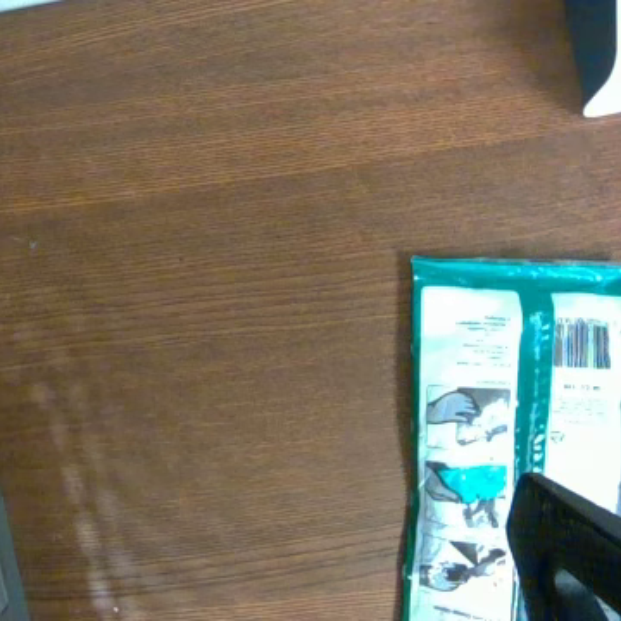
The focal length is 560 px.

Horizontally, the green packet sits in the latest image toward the right.
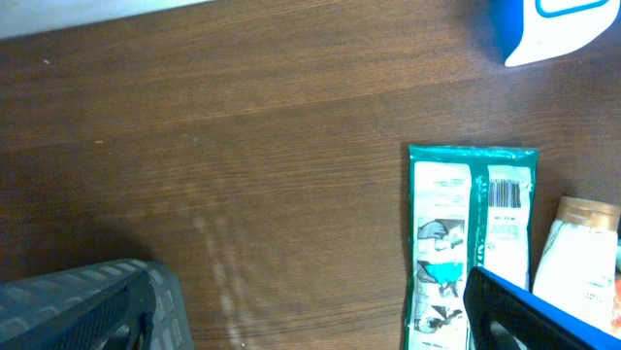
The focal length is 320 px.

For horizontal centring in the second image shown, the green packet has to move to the left.
